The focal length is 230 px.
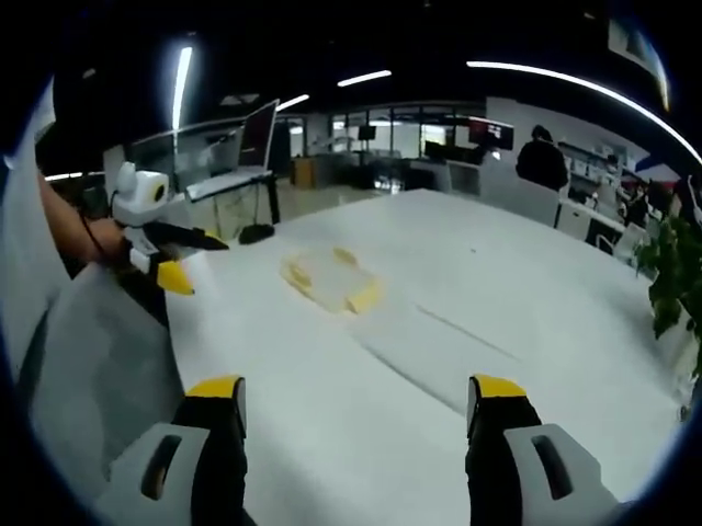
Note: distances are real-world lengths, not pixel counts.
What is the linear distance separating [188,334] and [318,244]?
34.1 cm

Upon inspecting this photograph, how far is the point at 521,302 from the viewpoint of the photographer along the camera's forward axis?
0.325 m

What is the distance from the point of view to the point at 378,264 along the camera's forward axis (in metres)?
0.444

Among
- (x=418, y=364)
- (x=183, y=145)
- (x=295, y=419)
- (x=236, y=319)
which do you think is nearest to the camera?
(x=295, y=419)

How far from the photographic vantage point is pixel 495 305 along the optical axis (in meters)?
0.328

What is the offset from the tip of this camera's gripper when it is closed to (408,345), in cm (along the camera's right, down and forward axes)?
(5.5, 3.9, 14.2)

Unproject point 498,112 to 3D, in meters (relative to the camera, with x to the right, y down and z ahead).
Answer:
(3.211, -3.518, 3.550)

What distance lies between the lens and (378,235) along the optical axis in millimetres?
579

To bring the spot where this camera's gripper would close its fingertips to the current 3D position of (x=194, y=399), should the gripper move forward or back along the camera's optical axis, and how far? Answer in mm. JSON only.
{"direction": "back", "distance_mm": 58}

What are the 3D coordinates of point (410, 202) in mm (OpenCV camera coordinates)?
(228, -275, 902)

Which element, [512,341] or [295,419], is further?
[512,341]

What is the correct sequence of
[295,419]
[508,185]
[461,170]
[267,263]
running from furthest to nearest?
[461,170], [508,185], [267,263], [295,419]

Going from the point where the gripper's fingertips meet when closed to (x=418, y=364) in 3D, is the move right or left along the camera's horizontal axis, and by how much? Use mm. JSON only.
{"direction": "right", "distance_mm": 62}

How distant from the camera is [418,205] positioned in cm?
86.1

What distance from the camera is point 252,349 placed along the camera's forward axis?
0.261 metres

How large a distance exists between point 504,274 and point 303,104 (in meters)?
6.069

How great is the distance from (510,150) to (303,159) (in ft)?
13.310

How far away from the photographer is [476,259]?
46.4 centimetres

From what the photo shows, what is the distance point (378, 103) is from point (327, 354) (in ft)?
19.344

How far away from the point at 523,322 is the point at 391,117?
5.682 meters

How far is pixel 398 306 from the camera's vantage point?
33.6 centimetres

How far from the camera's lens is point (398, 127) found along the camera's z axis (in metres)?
4.628

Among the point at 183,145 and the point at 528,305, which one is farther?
the point at 183,145

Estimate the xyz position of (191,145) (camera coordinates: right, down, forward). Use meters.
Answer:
(-3.682, -2.807, 3.713)

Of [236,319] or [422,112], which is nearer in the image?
[236,319]

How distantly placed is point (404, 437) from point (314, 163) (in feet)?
17.015

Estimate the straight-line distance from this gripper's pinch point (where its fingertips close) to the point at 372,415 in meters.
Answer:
0.106
